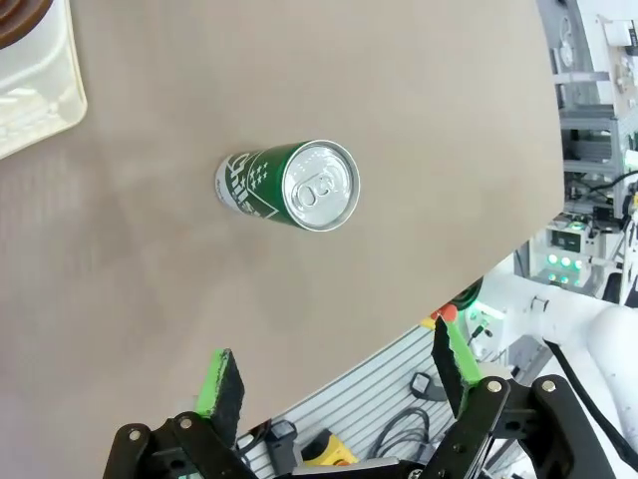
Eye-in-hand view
The estimated width of the can is 45 millimeters.
Looking through the camera, the can is about 198 millimeters away.
